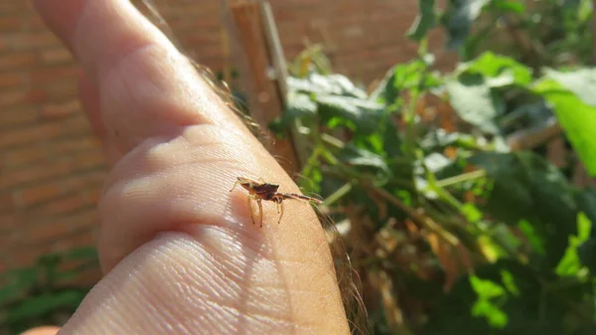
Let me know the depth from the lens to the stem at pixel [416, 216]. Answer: 102.2 cm
